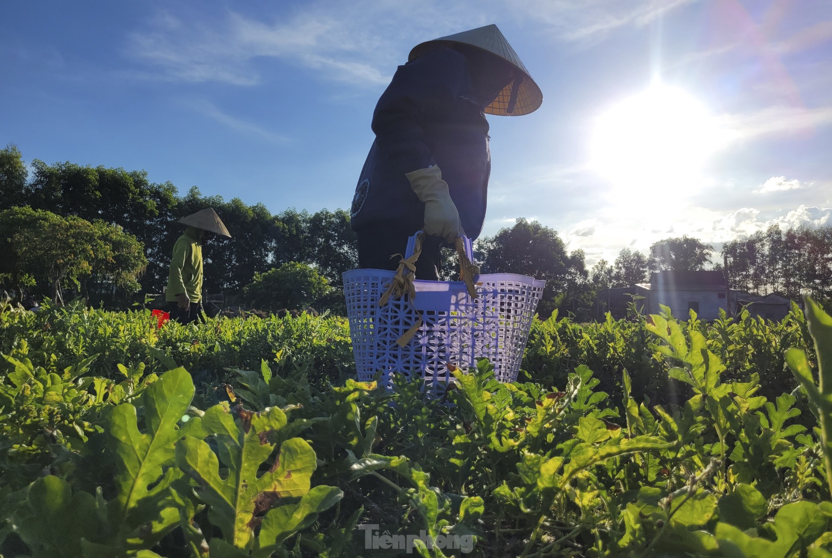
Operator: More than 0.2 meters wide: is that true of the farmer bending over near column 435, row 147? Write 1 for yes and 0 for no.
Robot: 1
